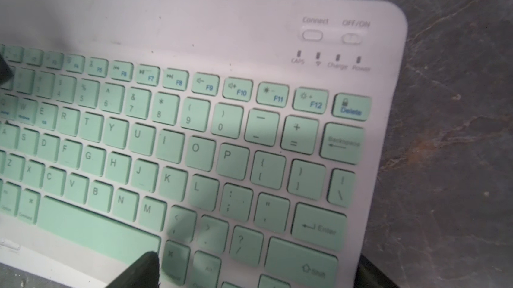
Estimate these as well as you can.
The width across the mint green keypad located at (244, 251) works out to 1.4 cm.
